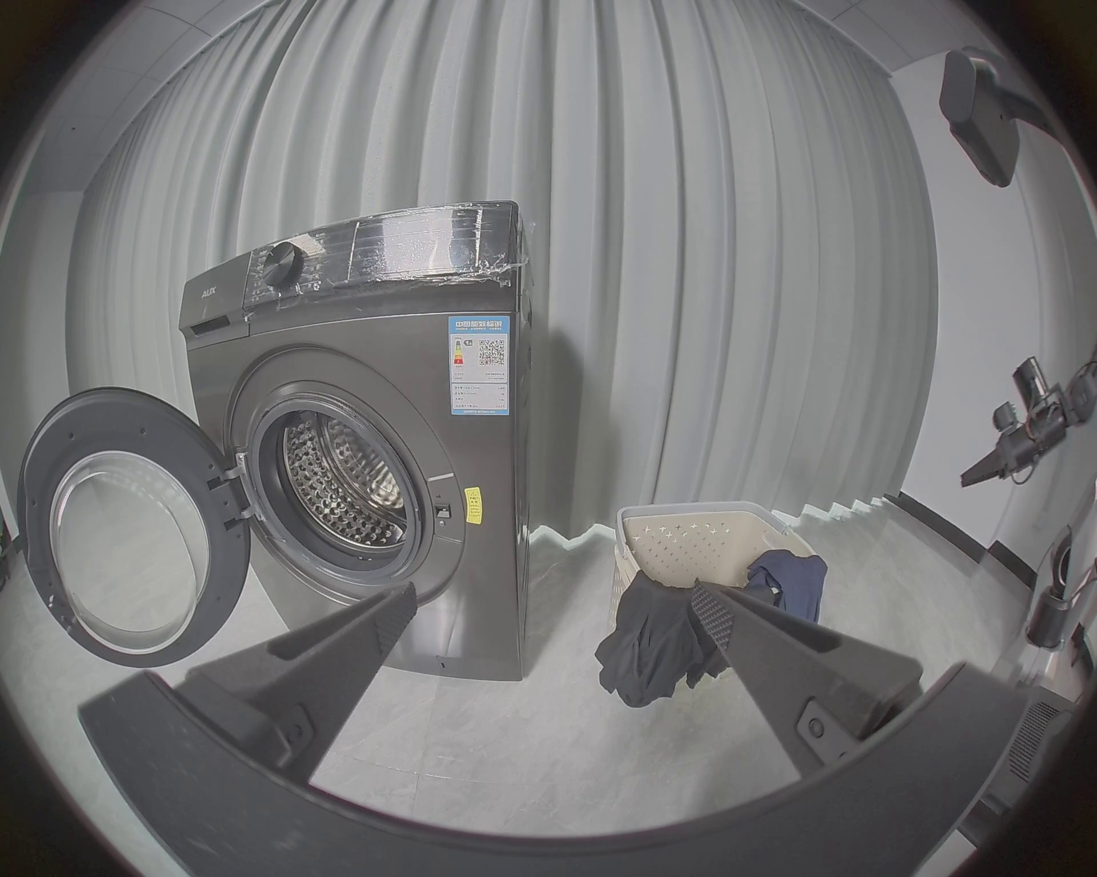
what length is the blue label 4.3 inches
From this photo, how wide is the blue label? 2.6 inches
how far away is the yellow sticker from the blue label 6.8 inches
what is distance of the yellow sticker to the camera 14.7 inches
Distance of the blue label from the lens? 12.5 inches
